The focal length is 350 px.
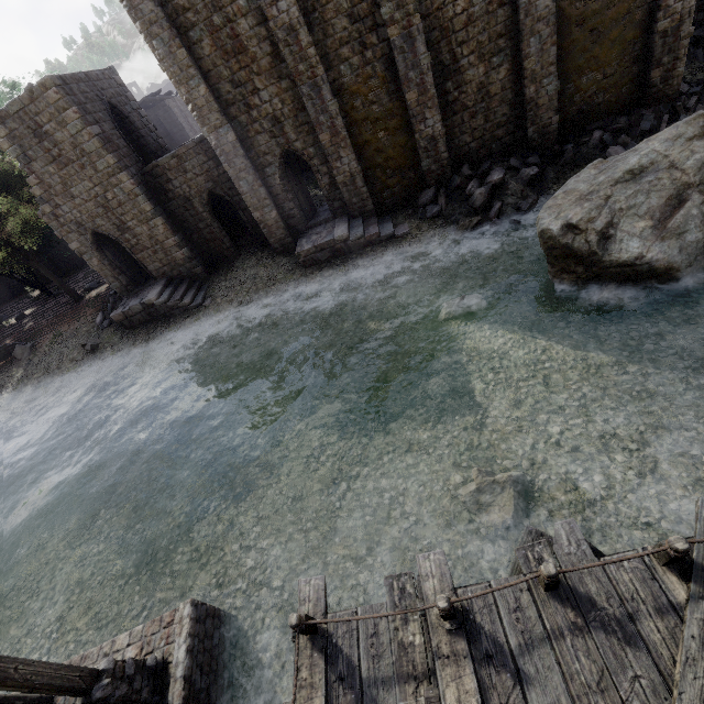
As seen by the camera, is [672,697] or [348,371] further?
[348,371]

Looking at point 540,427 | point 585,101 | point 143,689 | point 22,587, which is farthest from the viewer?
point 585,101

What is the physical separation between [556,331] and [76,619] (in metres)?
17.1

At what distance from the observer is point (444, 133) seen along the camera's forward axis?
658 inches

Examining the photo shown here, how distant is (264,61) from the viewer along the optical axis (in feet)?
50.1

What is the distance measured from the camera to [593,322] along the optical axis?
11.2m

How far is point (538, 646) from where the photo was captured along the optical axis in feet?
15.2

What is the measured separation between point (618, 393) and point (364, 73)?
16.1 m

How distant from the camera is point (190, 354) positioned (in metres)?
18.4

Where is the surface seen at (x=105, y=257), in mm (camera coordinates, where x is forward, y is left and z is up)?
(21125, 14821, 5644)

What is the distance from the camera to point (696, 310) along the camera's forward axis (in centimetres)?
1024

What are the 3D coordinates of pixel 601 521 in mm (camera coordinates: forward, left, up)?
(7418, -5251, -3581)

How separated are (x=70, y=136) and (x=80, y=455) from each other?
15107mm

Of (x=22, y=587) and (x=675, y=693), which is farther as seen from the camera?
(x=22, y=587)

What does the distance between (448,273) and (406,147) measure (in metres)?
7.04

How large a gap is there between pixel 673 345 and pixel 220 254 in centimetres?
2207

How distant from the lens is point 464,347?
12.5 metres

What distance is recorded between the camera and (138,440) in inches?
605

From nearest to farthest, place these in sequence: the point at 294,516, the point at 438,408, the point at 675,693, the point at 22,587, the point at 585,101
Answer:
the point at 675,693, the point at 294,516, the point at 438,408, the point at 22,587, the point at 585,101

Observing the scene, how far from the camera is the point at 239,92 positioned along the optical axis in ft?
52.6

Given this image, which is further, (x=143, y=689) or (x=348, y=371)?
(x=348, y=371)

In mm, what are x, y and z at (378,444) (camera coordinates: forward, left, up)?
(10906, -835, -2880)

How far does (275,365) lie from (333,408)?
166 inches
